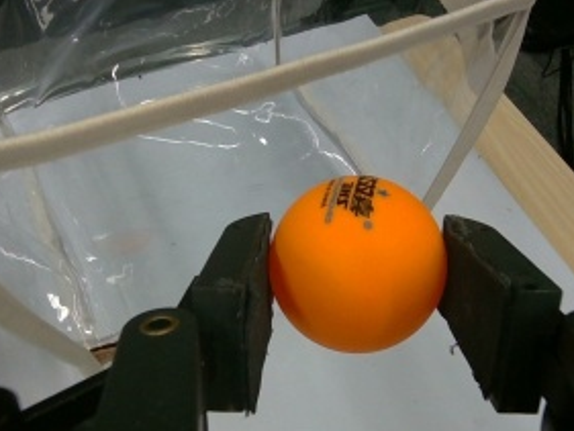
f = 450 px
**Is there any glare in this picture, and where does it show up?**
Yes, bright reflections show up on the clear plastic sheeting.

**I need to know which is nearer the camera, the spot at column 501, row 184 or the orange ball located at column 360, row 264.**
The orange ball located at column 360, row 264, it seems.

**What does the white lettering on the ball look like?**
The lettering isn't white; it's black, with some large characters and smaller print.

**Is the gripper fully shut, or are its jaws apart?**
Its jaws are apart, closed onto the sides of a ball rather than fully shut.

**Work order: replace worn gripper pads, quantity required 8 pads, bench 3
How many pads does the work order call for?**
8 pads

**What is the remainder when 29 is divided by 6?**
5

